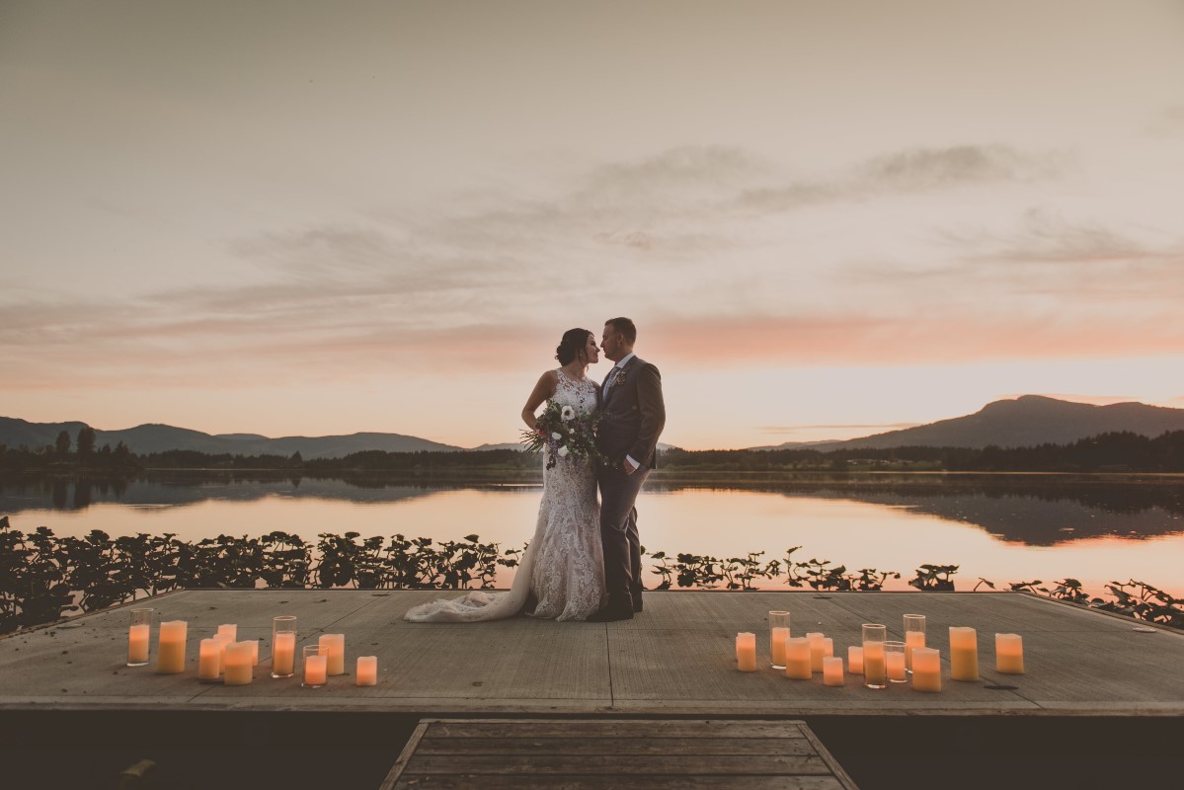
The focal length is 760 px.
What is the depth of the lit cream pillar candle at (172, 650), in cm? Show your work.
Endpoints: (174, 620), (171, 674)
True size: about 28.7 cm
Apparent size = sqrt((174 - 171)^2 + (674 - 620)^2) = 54 px
Depth = focal length * true size / apparent size = 760 * 28.7 / 54 = 403.9 cm
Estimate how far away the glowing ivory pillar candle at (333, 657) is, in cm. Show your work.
Endpoints: (331, 633), (331, 676)
True size: about 22.4 cm
Apparent size = 676 - 633 = 43 px
Depth = focal length * true size / apparent size = 760 * 22.4 / 43 = 395.9 cm
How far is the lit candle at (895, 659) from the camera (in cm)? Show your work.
Endpoints: (895, 641), (897, 683)
True size: about 21.7 cm
Apparent size = sqrt((897 - 895)^2 + (683 - 641)^2) = 42 px
Depth = focal length * true size / apparent size = 760 * 21.7 / 42 = 392.7 cm
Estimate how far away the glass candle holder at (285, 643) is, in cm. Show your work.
Endpoints: (284, 616), (283, 677)
True size: about 32.5 cm
Apparent size = sqrt((284 - 283)^2 + (677 - 616)^2) = 61 px
Depth = focal length * true size / apparent size = 760 * 32.5 / 61 = 404.9 cm
